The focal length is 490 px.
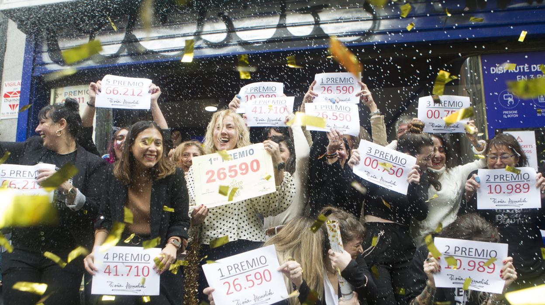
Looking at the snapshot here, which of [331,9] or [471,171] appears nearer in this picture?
[471,171]

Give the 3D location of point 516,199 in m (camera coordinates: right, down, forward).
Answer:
(1.62, 0.31, 3.23)

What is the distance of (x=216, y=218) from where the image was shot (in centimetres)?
311

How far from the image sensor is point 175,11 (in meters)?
6.16

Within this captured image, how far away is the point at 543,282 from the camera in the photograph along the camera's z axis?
3.09 metres

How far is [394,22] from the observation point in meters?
5.60

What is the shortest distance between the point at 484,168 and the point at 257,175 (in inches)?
68.6

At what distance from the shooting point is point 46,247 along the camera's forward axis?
3.07 meters

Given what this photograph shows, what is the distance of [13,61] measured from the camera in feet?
22.0

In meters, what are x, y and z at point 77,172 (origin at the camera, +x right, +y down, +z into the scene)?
(-1.30, 0.14, 3.26)

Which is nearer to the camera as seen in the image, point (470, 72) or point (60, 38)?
point (470, 72)

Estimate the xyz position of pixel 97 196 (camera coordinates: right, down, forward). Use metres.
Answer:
(-1.17, 0.29, 3.26)

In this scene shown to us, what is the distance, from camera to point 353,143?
12.3 feet

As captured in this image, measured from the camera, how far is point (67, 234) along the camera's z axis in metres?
3.17

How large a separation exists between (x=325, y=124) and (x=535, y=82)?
1.56 m

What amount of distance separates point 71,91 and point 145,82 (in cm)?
302

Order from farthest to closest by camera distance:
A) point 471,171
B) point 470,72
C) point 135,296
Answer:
point 470,72
point 471,171
point 135,296

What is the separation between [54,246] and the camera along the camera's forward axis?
3.09 m

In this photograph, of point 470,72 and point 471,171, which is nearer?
point 471,171

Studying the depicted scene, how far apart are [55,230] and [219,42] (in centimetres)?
344

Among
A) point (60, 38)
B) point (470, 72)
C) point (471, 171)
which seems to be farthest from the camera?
point (60, 38)

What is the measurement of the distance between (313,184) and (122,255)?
1.45 m

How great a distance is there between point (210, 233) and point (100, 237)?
655 millimetres
